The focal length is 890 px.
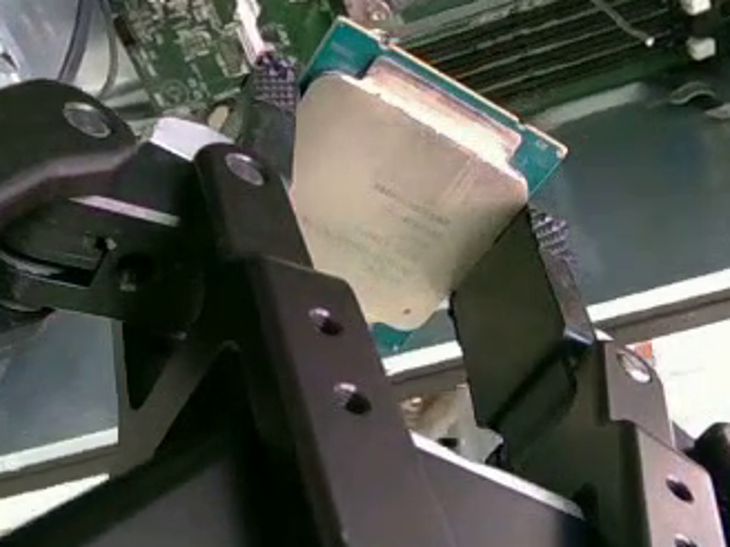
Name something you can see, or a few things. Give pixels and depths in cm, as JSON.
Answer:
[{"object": "cpu", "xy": [403, 210], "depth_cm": 14.4}]

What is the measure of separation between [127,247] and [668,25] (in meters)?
0.325

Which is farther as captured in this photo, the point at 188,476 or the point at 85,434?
the point at 85,434

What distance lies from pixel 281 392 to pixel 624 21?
0.336 m

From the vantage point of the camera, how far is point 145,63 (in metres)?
0.379

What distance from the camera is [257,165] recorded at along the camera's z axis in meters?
0.113

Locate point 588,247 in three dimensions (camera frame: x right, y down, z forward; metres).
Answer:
(0.077, -0.009, 0.310)

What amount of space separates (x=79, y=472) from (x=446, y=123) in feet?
0.739

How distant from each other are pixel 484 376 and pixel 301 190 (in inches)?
1.65

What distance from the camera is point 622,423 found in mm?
105

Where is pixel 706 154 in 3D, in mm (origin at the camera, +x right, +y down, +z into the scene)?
(128, -45, 336)

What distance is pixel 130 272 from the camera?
0.344ft

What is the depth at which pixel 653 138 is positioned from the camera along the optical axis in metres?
0.357

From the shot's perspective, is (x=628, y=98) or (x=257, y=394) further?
(x=628, y=98)

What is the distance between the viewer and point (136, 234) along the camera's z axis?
10.2 cm

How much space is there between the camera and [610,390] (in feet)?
0.373

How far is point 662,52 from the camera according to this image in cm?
37.8

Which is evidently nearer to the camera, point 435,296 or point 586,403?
point 586,403
